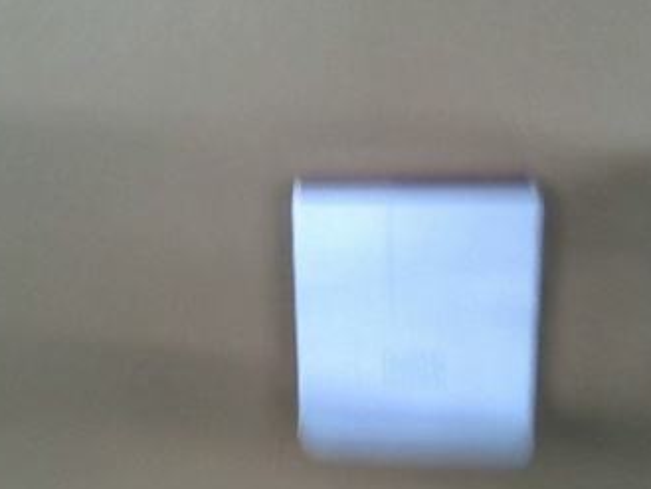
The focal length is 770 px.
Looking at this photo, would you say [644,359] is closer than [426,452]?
Yes

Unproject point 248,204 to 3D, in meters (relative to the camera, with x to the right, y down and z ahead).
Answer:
(-0.026, -0.013, 0.255)

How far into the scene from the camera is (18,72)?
0.844ft

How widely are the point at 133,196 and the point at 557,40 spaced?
0.476 ft

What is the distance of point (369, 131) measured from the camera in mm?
243

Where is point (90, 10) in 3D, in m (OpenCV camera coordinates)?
(-0.076, -0.076, 0.248)

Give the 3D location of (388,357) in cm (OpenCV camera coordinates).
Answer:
(2.1, 3.8, 25.5)

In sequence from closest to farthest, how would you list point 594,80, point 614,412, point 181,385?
point 594,80
point 614,412
point 181,385

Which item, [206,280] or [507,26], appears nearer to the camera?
[507,26]

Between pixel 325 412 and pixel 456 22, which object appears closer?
pixel 456 22

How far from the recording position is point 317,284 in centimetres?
25.3

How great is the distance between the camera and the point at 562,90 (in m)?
0.230

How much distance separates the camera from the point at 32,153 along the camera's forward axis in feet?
0.864

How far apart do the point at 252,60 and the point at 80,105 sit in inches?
2.42

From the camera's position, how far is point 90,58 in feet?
0.826

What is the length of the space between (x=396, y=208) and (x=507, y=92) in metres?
0.049

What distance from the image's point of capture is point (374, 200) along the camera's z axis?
24.3 cm

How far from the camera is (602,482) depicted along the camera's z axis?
0.845 feet

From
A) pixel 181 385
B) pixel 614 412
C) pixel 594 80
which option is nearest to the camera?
pixel 594 80

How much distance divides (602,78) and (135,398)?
0.192 m

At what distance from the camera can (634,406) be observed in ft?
0.819

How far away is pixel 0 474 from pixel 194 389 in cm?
9.2
